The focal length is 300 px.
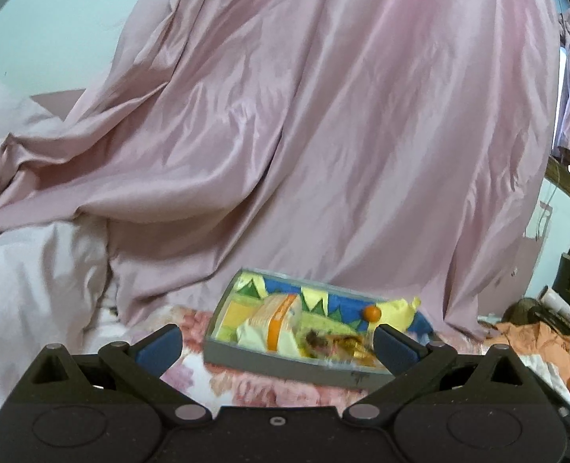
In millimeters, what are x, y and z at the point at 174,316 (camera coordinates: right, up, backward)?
(-150, -114, -370)

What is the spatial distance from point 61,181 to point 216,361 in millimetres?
362

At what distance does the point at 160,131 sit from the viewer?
1.429 feet

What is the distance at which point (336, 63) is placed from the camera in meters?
0.439

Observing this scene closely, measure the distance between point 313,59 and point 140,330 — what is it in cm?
47.4

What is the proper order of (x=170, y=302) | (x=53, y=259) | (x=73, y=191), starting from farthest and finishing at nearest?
(x=170, y=302) > (x=73, y=191) > (x=53, y=259)

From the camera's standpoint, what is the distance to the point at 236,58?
47.2 centimetres

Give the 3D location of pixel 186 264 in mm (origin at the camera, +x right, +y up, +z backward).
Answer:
(-160, -52, -464)

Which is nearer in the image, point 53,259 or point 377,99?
point 53,259

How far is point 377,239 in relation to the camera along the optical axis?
0.586m

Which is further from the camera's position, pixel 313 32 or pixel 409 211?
pixel 409 211

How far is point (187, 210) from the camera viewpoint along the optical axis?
0.363 metres

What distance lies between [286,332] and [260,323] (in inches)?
1.29

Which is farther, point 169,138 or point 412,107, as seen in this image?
point 412,107

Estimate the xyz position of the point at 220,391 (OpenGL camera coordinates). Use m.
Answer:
(-0.075, -0.186, -0.305)

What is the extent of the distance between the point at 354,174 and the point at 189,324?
41.7 centimetres

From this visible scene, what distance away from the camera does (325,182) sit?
1.934 ft

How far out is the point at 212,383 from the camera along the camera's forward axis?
307 millimetres

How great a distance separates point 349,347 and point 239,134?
1.166 ft

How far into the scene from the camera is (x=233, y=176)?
40.5cm

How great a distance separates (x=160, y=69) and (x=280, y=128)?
220 millimetres

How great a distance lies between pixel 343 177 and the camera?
586 millimetres

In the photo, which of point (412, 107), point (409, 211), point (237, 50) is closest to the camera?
point (237, 50)
